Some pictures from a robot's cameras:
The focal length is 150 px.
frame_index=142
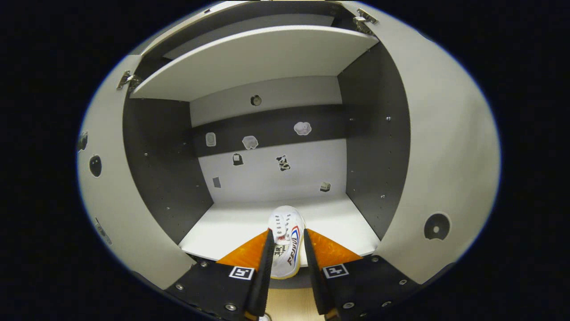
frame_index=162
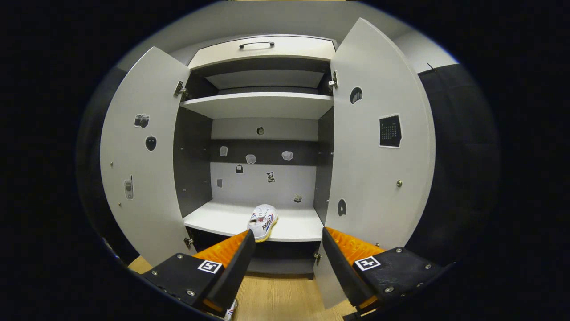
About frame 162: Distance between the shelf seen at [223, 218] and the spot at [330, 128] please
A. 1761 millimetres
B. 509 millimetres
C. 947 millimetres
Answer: B.
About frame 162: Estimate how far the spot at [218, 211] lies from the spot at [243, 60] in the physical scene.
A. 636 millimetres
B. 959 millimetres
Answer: A.
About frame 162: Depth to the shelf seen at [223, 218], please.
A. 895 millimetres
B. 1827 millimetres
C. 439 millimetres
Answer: C.
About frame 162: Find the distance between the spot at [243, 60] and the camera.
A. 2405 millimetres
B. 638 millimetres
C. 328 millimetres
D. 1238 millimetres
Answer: C.
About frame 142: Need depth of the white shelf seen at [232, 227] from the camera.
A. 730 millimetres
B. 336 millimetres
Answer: B.
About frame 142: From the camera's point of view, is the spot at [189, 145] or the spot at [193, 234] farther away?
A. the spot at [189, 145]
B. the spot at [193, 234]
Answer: A.
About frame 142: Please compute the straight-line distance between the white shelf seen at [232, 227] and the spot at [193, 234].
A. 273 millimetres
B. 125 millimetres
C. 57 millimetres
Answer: B.
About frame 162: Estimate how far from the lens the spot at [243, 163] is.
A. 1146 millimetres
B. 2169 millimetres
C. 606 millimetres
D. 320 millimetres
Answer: C.
